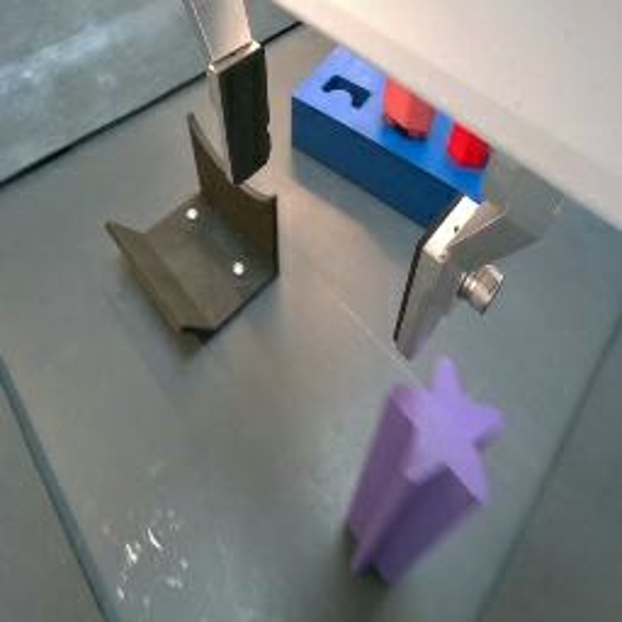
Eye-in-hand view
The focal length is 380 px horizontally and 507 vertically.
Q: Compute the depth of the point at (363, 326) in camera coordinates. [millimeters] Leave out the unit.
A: 343
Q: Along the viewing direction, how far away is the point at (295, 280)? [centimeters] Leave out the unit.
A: 36
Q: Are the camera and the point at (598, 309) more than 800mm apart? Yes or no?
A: No.
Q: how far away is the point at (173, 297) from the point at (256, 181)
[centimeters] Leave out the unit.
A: 16
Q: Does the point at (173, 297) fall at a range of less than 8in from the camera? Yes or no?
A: No.
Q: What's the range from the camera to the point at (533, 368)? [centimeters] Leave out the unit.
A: 33
